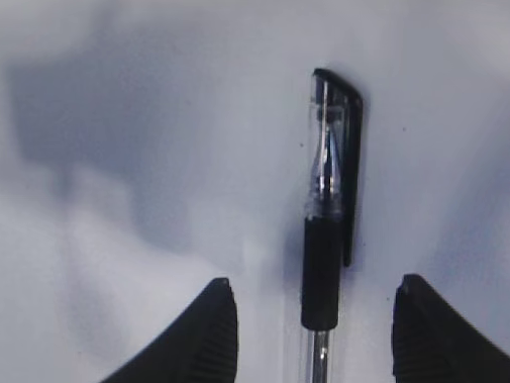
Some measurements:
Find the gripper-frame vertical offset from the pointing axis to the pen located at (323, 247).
up 0.2 inches
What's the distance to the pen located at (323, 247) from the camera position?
5.1 inches
